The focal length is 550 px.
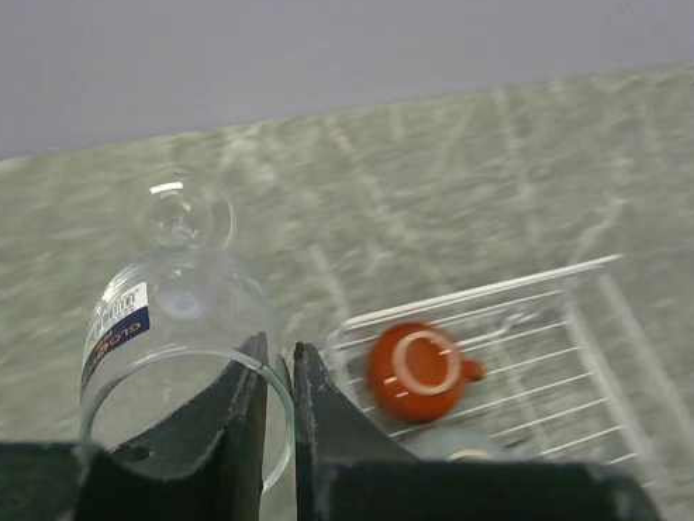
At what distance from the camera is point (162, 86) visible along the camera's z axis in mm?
547

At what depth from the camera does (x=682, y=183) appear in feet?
2.439

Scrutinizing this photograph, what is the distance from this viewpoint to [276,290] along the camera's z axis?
543mm

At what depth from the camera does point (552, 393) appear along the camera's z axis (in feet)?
1.841

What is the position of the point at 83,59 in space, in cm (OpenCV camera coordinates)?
(-23.8, -18.2, 48.8)

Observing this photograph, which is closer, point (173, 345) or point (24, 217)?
point (173, 345)

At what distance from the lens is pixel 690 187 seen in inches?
29.23

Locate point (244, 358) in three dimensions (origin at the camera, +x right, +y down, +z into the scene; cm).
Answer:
(-2.5, 2.3, 12.9)

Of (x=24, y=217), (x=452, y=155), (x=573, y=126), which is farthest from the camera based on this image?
(x=573, y=126)

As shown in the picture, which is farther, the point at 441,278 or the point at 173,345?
the point at 441,278

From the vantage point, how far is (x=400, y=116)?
688mm

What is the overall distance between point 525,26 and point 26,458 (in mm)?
732

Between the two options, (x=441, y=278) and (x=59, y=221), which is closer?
(x=59, y=221)

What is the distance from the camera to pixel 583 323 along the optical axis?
60.8 centimetres

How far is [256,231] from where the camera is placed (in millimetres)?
569

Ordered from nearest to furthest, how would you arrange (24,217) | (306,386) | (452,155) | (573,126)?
(306,386) → (24,217) → (452,155) → (573,126)

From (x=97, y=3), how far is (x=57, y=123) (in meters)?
0.142

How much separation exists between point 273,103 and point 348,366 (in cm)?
30.7

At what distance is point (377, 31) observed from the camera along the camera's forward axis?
59.1 centimetres

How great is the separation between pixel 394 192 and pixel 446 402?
10.92 inches

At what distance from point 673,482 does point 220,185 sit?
1.780 ft

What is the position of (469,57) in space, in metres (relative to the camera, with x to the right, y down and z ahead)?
(0.144, -0.241, 0.678)

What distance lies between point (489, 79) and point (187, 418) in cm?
72.1
